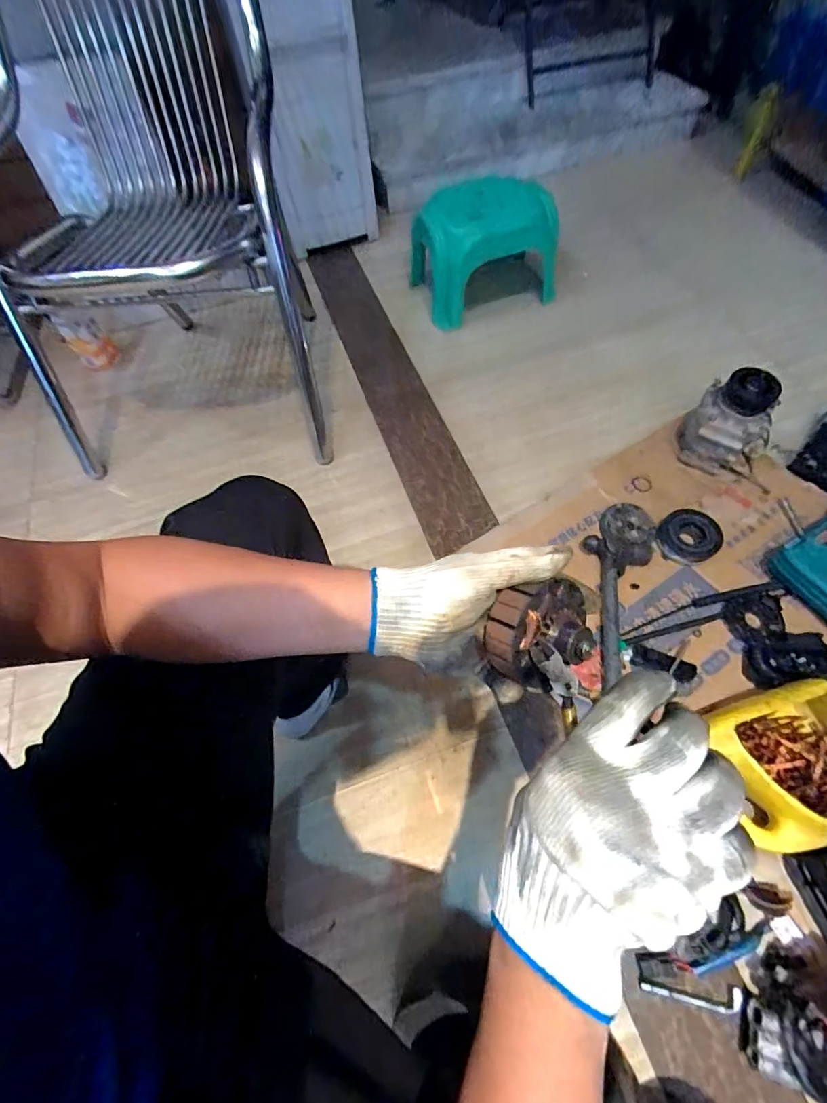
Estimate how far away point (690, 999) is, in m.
0.577
